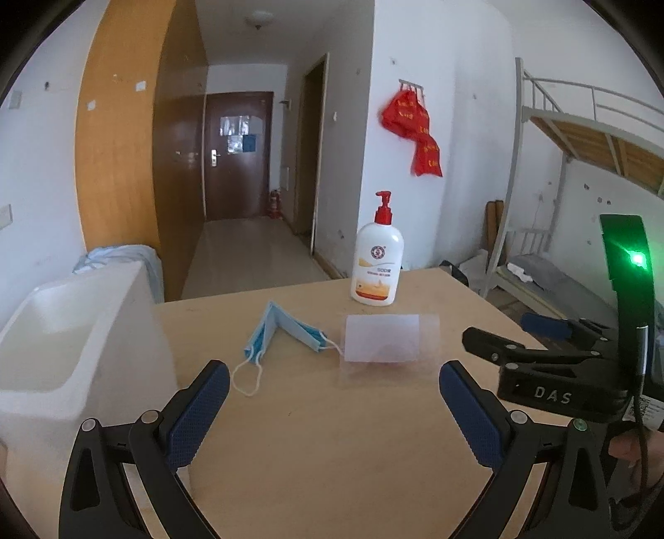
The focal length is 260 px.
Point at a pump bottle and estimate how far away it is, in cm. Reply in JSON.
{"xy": [377, 265], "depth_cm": 41.2}
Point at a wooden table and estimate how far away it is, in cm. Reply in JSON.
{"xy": [332, 456], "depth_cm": 21.0}
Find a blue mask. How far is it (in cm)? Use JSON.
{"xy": [297, 329], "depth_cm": 34.3}
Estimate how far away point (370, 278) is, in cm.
42.6
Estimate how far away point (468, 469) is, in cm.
18.7
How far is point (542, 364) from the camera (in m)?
0.10
